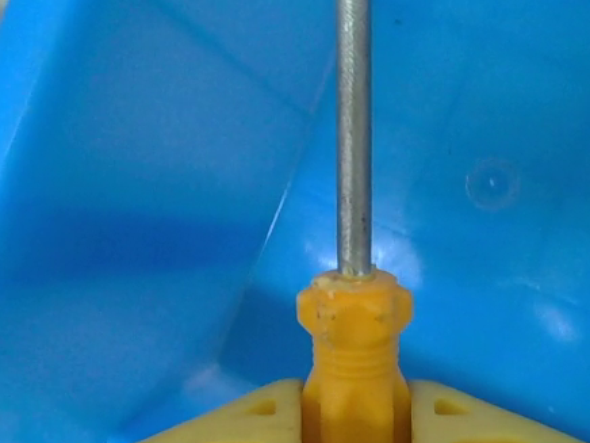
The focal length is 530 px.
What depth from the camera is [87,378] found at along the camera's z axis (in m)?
0.12

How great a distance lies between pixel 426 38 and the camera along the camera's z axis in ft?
0.56

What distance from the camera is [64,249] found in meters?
0.10

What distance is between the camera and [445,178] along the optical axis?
0.17 meters

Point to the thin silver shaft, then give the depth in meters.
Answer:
(353, 81), 0.077 meters

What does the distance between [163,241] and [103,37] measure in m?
0.05

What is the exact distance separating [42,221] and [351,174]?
52 mm

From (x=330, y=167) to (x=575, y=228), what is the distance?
0.08 m

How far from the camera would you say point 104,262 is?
112mm

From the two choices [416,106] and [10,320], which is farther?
[416,106]

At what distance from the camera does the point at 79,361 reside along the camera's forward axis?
0.12m

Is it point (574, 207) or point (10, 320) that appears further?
point (574, 207)

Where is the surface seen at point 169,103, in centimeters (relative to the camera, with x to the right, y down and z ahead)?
(-2.5, -2.4, 11.0)

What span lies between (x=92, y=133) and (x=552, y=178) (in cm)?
13.1

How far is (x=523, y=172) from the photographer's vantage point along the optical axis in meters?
0.16

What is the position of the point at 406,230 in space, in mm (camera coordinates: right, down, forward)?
(37, 3, 172)

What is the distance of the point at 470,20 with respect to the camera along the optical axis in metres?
0.17

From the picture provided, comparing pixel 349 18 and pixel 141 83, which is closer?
pixel 349 18
